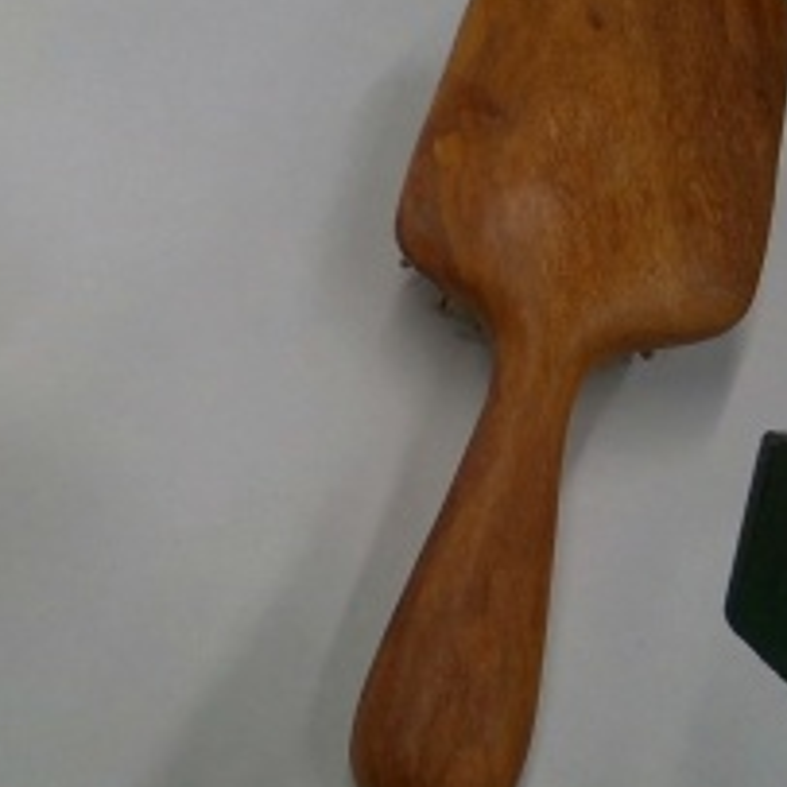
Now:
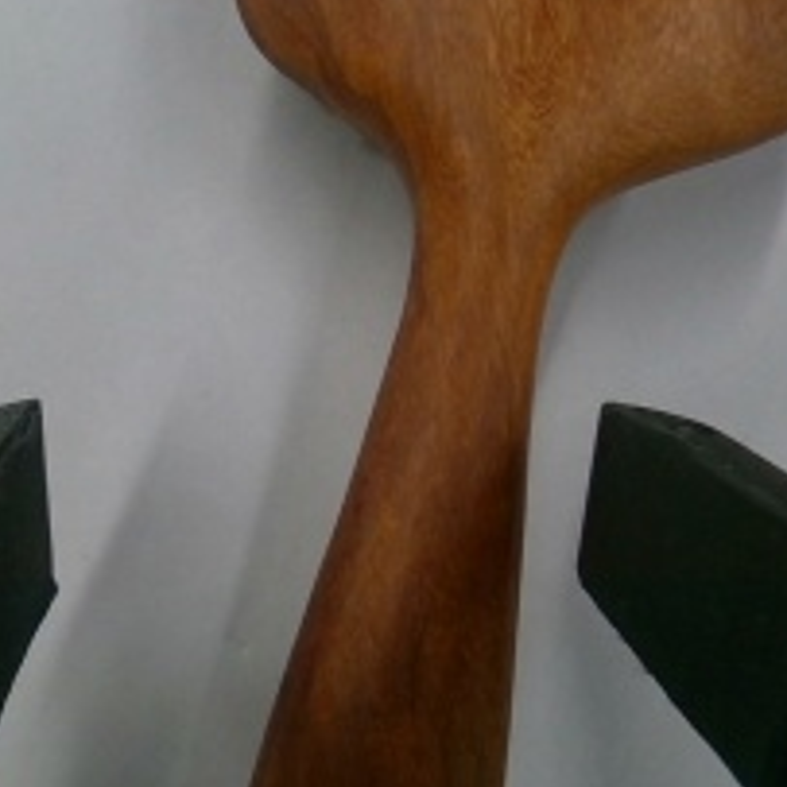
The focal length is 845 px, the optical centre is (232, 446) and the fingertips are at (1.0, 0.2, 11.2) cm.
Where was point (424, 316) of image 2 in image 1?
[498, 402]
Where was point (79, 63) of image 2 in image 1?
[279, 267]
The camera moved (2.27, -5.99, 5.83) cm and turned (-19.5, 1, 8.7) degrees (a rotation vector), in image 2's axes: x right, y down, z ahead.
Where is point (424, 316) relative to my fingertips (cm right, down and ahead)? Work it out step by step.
Match in image 1: (498, 402)
Lens distortion: small
With the camera's turn undone = (498, 402) rotated by (19.5, -1, -8.7) degrees = (471, 55)
Parallax in y = 55 - 316 = -261 px
Pixels from centre = 55 - 446 = -391 px
Depth = (focal length * move down - pixels from centre * move ahead) / parallax = (845 * (-5.99) - (-391) * 5.83) / (-261) = (-5061.55 - (-2279.53)) / (-261) = -2782.02 / (-261) = 10.7 cm
Right of the camera = (x - centre x) * depth / focal length = (424 - 232) * 10.7 / 845 = 2.4 cm
Down from the camera = (y - centre y) * depth / focal length = (316 - 446) * 10.7 / 845 = -1.6 cm
Offset = (right, down, depth) - fingertips = (2.4, -1.6, 10.7) - (1.0, 0.2, 11.2) = (1.4, -1.8, -0.5) cm
Would the fingertips close on that exact spot? no
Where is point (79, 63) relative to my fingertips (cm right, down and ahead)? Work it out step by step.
Match in image 1: (279, 267)
Lens distortion: small
With the camera's turn undone = (279, 267) rotated by (19.5, -1, -8.7) degrees = (214, -75)
Parallax in y = -75 - 63 = -138 px
Pixels from centre = -75 - 446 = -521 px
Depth = (focal length * move down - pixels from centre * move ahead) / parallax = (845 * (-5.99) - (-521) * 5.83) / (-138) = (-5061.55 - (-3037.43)) / (-138) = -2024.12 / (-138) = 14.7 cm
Right of the camera = (x - centre x) * depth / focal length = (79 - 232) * 14.7 / 845 = -2.7 cm
Down from the camera = (y - centre y) * depth / focal length = (63 - 446) * 14.7 / 845 = -6.7 cm
Offset = (right, down, depth) - fingertips = (-2.7, -6.7, 14.7) - (1.0, 0.2, 11.2) = (-3.7, -6.9, 3.5) cm
Would the fingertips close on that exact spot? no
